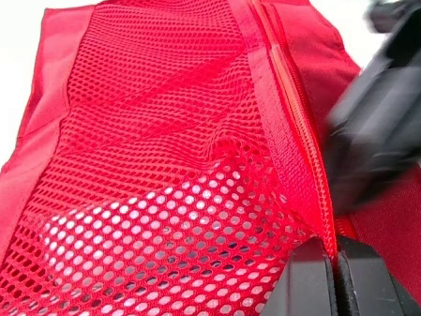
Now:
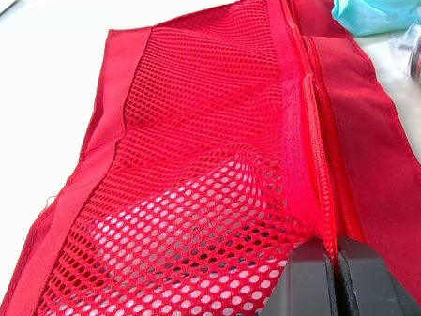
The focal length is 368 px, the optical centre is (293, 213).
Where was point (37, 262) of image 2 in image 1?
out of view
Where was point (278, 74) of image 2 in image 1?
[241, 46]
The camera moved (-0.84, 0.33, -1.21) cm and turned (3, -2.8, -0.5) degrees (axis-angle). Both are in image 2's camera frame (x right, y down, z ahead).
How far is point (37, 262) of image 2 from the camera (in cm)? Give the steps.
Same point in image 1: out of view, so can't triangulate
Estimated depth ~ 14.6 cm
